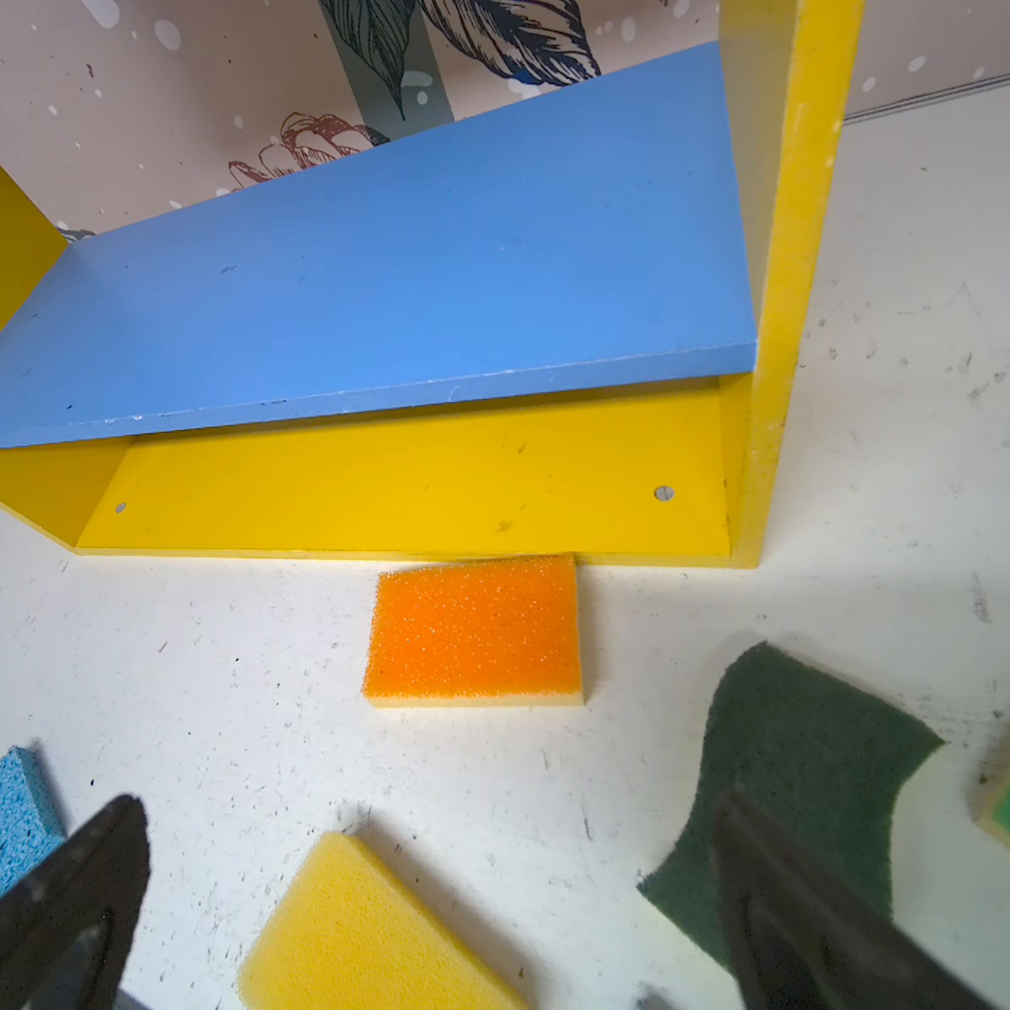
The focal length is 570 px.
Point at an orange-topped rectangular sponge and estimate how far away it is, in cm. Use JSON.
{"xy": [474, 629], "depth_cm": 30.0}
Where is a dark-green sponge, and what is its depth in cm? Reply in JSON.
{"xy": [822, 752], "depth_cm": 21.8}
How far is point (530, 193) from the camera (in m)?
0.271
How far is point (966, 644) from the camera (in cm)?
23.9
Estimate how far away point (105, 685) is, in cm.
39.8
